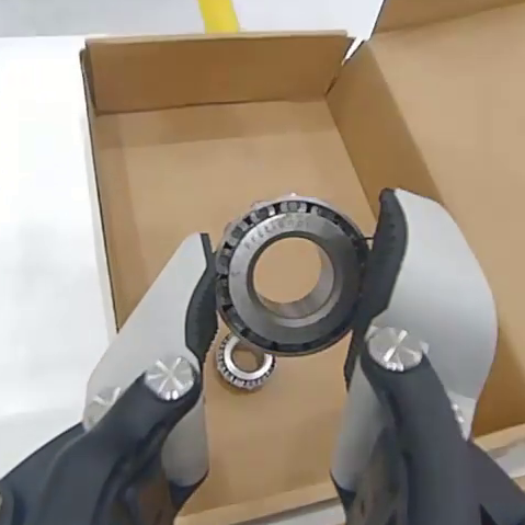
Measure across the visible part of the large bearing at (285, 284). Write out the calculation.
Actual size ≈ 3.9 cm
Edges: (272, 352), (303, 197)
Apparent size = √((303 − 272)² + (352 − 197)²) = 158 px
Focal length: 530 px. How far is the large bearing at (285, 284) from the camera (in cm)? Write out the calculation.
Distance = focal length × actual size ÷ apparent size = 530 × 3.9 ÷ 158 = 13.1 cm
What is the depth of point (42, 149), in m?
0.394
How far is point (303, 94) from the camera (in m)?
0.449
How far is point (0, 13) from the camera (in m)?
1.243
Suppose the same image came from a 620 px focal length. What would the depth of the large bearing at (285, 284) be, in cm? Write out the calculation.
Distance = focal length × actual size ÷ apparent size = 620 × 3.9 ÷ 158 = 15.3 cm
